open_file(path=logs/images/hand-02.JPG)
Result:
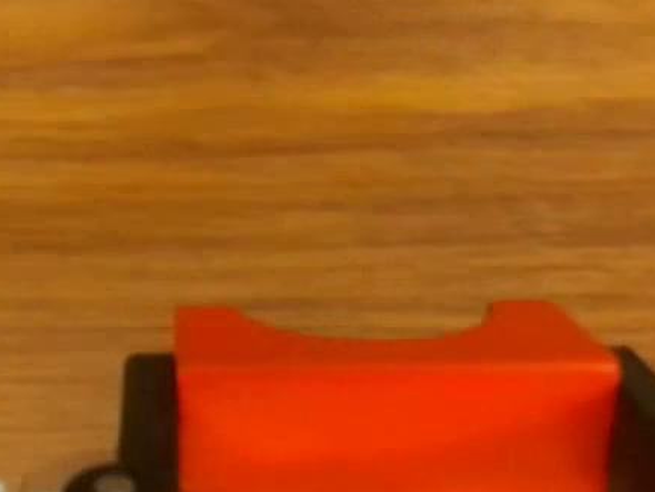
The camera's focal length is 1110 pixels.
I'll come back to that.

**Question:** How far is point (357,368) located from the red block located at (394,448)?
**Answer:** 0.5 inches.

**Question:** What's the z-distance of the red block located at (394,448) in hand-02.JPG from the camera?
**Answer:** 6.0 inches.

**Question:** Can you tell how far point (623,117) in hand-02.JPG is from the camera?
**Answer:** 8.9 inches.

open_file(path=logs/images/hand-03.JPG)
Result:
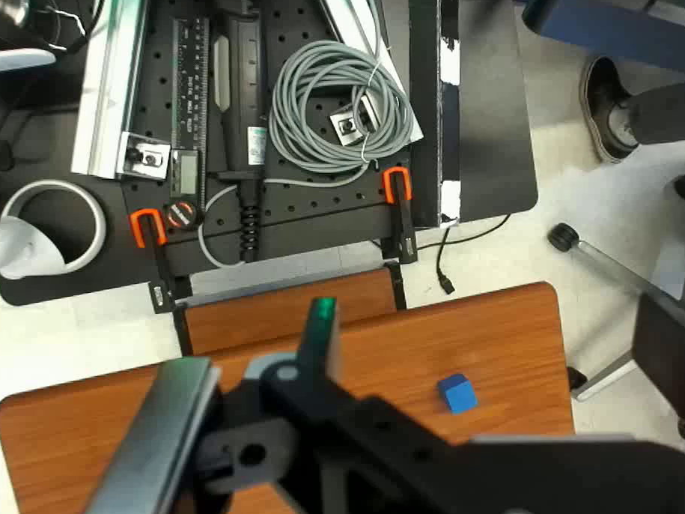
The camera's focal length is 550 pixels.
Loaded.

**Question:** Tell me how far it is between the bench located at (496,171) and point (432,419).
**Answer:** 11.3 inches.

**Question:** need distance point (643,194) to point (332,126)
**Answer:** 44.1 inches.

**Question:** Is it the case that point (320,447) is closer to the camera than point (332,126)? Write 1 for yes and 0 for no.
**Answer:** 1

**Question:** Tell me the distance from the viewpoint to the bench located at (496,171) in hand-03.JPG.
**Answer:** 23.8 inches.

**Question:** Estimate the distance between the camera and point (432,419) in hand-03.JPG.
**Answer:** 24.1 inches.

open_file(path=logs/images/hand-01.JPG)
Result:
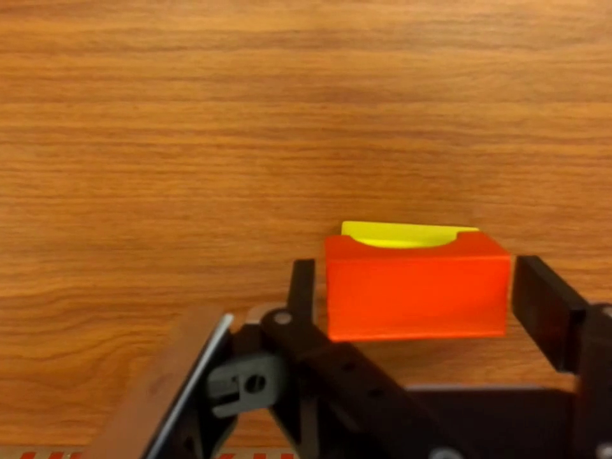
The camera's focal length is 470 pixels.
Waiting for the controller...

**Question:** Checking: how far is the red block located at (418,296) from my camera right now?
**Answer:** 6.0 inches.

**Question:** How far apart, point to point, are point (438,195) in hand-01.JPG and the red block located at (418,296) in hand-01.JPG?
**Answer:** 2.8 inches.

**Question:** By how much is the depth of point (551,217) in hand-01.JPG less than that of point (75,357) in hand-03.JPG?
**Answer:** 44.1 inches.

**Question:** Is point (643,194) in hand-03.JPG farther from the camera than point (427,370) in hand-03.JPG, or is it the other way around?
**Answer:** Point (643,194) in hand-03.JPG.

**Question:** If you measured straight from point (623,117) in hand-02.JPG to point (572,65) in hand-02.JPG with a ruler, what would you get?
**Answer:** 0.6 inches.

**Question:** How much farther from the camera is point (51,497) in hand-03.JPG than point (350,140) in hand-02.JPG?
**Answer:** 14.3 inches.

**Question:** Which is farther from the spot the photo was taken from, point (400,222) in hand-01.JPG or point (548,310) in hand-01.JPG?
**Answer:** Point (400,222) in hand-01.JPG.

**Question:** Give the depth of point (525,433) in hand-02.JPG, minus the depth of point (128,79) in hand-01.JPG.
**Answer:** -1.9 inches.

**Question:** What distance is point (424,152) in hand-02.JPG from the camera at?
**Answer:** 8.8 inches.

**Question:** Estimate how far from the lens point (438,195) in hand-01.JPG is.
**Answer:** 8.1 inches.

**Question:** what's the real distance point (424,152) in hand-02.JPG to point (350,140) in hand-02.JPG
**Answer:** 0.6 inches.

